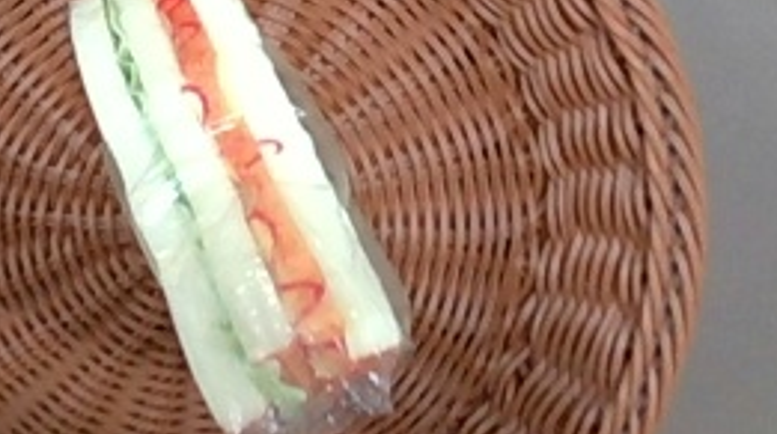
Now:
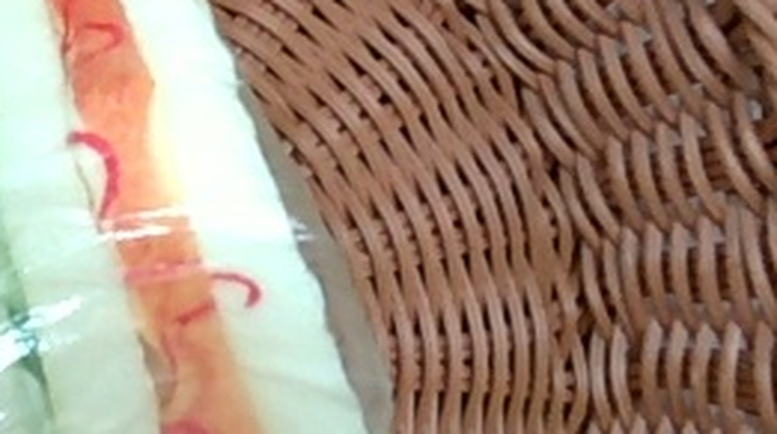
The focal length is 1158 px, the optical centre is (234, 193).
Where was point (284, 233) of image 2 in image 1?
[292, 115]
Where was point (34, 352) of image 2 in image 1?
[182, 193]
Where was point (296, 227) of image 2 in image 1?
[297, 110]
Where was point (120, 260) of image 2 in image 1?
[215, 144]
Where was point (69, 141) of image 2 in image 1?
[182, 90]
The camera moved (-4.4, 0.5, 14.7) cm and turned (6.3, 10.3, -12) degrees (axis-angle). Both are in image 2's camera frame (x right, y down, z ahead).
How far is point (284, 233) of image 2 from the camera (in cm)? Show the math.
Same point in image 1: (292, 115)
Lens distortion: small
With the camera's turn undone = (292, 115) rotated by (-6.3, -10.3, 12) degrees = (86, 234)
Parallax in x = 86 - 284 = -198 px
Pixels from centre = 86 - 234 = -148 px
Depth = (focal length * move right - pixels from centre * move ahead) / parallax = (1158 * (-4.4) - (-148) * 14.7) / (-198) = (-5095.2 - (-2175.6)) / (-198) = -2919.6 / (-198) = 14.7 cm
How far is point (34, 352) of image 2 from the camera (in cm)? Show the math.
Same point in image 1: (182, 193)
Lens distortion: small
With the camera's turn undone = (182, 193) rotated by (-6.3, -10.3, 12) degrees = (-43, 288)
Parallax in x = -43 - 34 = -77 px
Pixels from centre = -43 - 234 = -277 px
Depth = (focal length * move right - pixels from centre * move ahead) / parallax = (1158 * (-4.4) - (-277) * 14.7) / (-77) = (-5095.2 - (-4071.9)) / (-77) = -1023.3 / (-77) = 13.3 cm
